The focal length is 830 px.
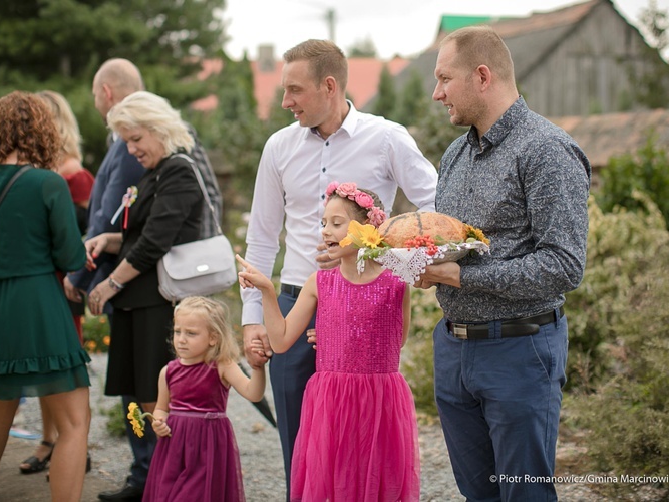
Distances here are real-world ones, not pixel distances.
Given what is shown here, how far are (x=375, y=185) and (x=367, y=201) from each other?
1.54ft

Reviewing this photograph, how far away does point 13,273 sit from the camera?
157 inches

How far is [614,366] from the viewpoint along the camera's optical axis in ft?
19.4

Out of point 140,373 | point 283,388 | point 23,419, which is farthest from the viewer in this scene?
point 23,419

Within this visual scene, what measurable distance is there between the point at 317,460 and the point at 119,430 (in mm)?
3147

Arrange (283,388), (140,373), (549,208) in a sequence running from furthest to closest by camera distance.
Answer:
(140,373)
(283,388)
(549,208)

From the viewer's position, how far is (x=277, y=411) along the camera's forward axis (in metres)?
3.86

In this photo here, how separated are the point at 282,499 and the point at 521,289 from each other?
8.73 ft

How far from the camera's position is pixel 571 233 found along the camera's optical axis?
264 centimetres

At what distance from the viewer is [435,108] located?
11.3 metres

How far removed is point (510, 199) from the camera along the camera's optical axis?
2.77 m

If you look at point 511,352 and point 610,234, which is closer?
point 511,352

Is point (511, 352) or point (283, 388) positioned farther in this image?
point (283, 388)

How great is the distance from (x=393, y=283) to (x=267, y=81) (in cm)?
4037

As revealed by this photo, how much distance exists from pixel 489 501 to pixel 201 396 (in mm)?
1562

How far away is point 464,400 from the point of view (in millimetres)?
2996

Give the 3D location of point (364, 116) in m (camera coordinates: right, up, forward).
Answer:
(0.14, 0.60, 3.73)

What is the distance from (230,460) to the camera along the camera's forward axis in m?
4.05

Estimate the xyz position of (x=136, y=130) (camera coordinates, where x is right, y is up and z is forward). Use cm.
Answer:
(-105, 64, 440)

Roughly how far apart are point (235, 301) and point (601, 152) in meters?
4.85

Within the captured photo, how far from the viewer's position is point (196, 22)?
1821 centimetres

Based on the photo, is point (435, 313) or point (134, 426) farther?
point (435, 313)

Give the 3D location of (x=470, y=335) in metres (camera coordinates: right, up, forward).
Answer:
(0.48, -0.30, 2.90)
